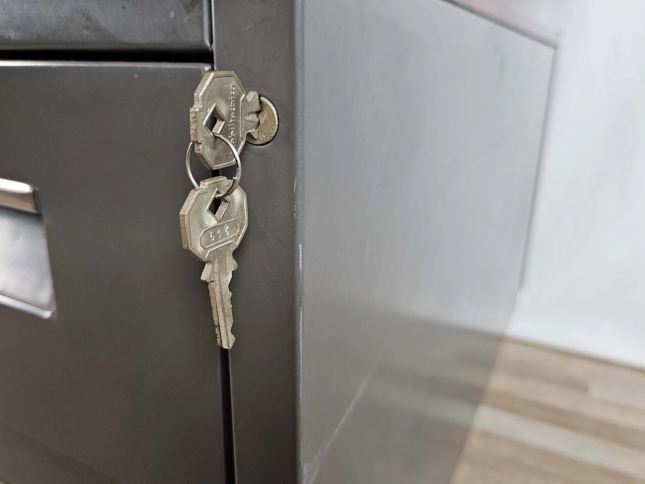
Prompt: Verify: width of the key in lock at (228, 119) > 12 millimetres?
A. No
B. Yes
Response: B

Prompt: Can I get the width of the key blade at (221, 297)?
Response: 6 millimetres

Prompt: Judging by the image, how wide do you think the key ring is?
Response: 17 millimetres

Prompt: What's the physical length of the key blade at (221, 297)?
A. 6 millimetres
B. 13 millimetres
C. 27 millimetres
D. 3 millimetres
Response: C

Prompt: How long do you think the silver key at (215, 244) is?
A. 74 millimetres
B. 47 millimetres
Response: B

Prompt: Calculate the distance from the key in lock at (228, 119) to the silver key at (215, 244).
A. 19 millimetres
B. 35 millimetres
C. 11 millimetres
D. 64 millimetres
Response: B

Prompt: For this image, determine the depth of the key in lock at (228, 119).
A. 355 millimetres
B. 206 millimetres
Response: B

